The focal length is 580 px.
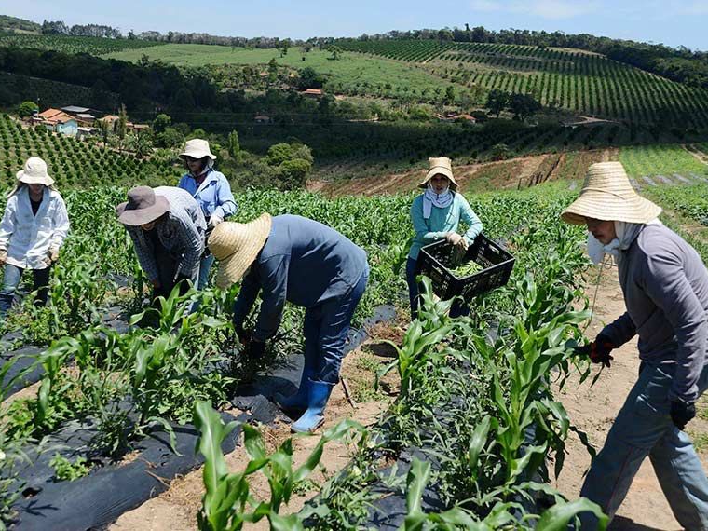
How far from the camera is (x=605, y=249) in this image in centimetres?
286

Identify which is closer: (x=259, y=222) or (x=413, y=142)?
(x=259, y=222)

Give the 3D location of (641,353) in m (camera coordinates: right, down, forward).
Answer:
(1.45, 0.44, 2.92)

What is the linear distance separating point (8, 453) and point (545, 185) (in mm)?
34425

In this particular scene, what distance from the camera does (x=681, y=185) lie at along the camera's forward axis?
1134 inches

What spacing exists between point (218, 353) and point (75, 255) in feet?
8.58

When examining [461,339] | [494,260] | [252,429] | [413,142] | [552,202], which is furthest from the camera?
[413,142]

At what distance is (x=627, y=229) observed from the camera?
2704mm

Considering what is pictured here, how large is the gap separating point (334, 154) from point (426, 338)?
62114mm

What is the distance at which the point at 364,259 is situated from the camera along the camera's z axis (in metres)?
3.86

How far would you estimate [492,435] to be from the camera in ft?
11.0

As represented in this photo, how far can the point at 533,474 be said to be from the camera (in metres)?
3.02

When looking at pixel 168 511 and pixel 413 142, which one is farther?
pixel 413 142

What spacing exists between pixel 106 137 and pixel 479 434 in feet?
236

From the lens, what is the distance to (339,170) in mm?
55333

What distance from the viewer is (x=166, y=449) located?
3.34m

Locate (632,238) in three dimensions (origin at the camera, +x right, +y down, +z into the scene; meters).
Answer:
(1.30, -0.12, 2.71)

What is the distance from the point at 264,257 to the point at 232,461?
4.24 ft

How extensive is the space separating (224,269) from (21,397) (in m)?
1.96

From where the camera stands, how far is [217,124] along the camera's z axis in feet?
252

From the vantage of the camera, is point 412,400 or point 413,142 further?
point 413,142

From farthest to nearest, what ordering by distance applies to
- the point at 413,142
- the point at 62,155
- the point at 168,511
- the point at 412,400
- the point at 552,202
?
the point at 413,142 → the point at 62,155 → the point at 552,202 → the point at 412,400 → the point at 168,511

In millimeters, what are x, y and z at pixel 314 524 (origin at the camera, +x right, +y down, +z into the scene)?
(-184, 1203, 2672)
